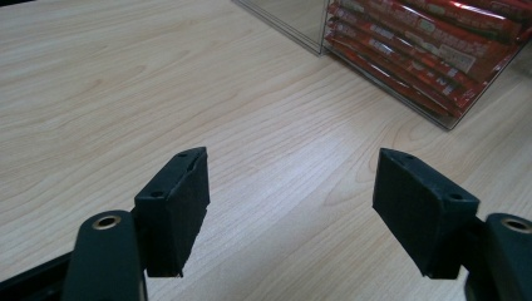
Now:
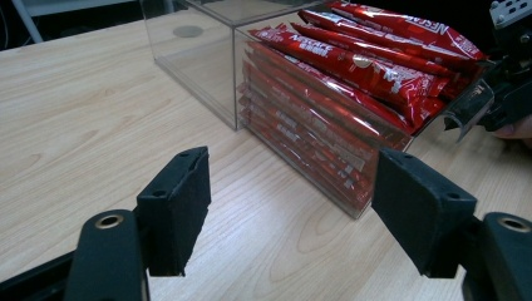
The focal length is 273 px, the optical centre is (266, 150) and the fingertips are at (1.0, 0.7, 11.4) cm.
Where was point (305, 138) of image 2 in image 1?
[402, 49]
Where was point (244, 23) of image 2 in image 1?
out of view
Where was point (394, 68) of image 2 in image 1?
out of view
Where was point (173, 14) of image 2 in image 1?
out of view
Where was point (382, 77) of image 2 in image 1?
out of view
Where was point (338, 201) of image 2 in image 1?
[430, 114]
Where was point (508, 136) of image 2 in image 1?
out of view
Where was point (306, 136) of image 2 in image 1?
[404, 46]
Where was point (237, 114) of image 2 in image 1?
[323, 39]
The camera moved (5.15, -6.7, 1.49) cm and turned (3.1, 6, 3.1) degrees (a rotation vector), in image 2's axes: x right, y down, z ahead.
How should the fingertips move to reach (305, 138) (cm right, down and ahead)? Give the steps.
Same point in image 1: (402, 49)
Lens distortion: small
Without the rotation = (402, 49) rotated by (-3.1, -6, -3.1) degrees = (361, 63)
Disparity in y = 63 − 138 = -75 px
Pixels from centre = 63 − 150 = -87 px
Depth = (focal length × move down − pixels from centre × move ahead) / disparity = (273 × (-6.7) − (-87) × 1.49) / (-75) = (-1829.1 − (-129.63)) / (-75) = -1699.47 / (-75) = 22.7 cm
Right of the camera = (x − centre x) × depth / focal length = (305 − 266) × 22.7 / 273 = 3.2 cm
Down from the camera = (y − centre y) × depth / focal length = (138 − 150) × 22.7 / 273 = -1.0 cm
From the fingertips = (right, down, depth) − fingertips = (3.2, -1.0, 22.7) − (1.0, 0.7, 11.4) = (2.2, -1.7, 11.3) cm
Between the fingers? no
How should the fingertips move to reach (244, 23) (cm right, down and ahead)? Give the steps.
Same point in image 1: out of view, so can't triangulate
Depth ≈ 21.3 cm
Right of the camera = (x − centre x) × depth / focal length = (244 − 266) × 21.3 / 273 = -1.7 cm
Down from the camera = (y − centre y) × depth / focal length = (23 − 150) × 21.3 / 273 = -9.9 cm
From the fingertips = (right, down, depth) − fingertips = (-1.7, -9.9, 21.3) − (1.0, 0.7, 11.4) = (-2.7, -10.6, 9.9) cm
Between the fingers? no
